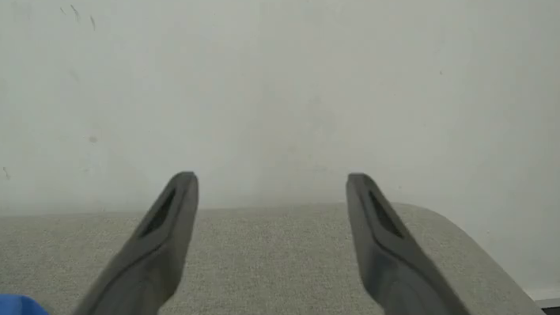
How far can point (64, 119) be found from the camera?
1.565 feet

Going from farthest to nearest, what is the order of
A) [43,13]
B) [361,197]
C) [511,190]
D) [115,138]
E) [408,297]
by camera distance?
[511,190], [115,138], [43,13], [361,197], [408,297]

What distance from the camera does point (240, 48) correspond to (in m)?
0.461

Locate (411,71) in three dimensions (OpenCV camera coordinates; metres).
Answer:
(0.169, -0.110, 0.494)

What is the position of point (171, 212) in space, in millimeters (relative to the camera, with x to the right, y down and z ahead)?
(-24, 12, 87)

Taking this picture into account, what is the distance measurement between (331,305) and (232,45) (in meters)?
0.305

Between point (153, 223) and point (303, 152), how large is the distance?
44.4cm

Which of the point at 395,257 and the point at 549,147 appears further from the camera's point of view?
the point at 549,147

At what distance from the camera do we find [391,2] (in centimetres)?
45.5

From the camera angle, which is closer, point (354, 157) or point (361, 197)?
point (361, 197)

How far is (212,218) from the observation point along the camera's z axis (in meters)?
0.430

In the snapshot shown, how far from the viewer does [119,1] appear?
426 mm

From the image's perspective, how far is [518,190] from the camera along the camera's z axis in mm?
586

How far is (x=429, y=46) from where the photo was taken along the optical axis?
1.579 ft

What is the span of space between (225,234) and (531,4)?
462 mm

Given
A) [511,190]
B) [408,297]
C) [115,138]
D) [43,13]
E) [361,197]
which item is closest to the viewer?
[408,297]

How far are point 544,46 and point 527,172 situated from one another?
186mm

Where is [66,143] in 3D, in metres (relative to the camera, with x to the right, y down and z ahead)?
(-0.275, -0.018, 0.491)

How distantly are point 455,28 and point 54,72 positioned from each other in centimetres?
49.4

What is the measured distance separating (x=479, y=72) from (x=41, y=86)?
55.3 cm

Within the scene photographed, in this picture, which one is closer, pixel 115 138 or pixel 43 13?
pixel 43 13

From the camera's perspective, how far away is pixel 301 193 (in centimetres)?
54.8

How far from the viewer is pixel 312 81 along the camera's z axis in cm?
48.6
